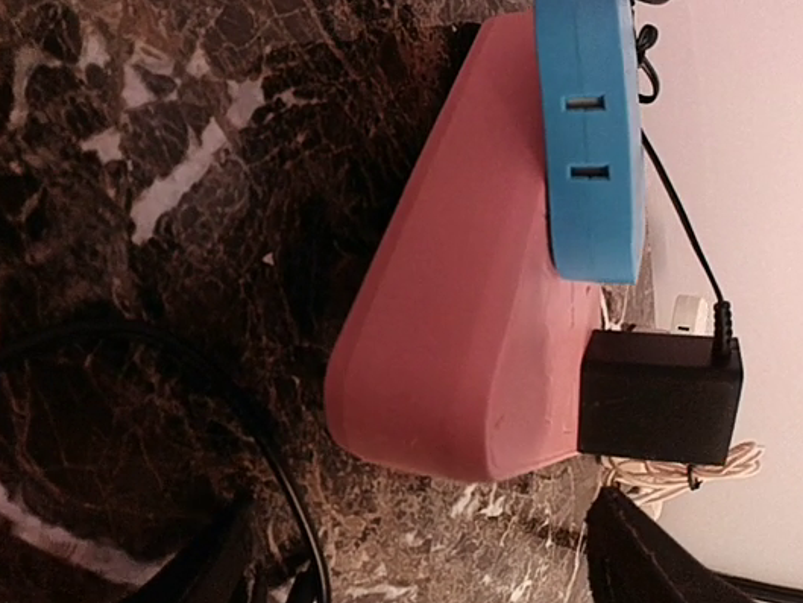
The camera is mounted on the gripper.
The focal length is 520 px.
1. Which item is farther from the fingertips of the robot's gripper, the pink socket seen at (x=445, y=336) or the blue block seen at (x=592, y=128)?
blue block
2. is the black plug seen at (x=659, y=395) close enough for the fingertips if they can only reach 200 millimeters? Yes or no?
Yes
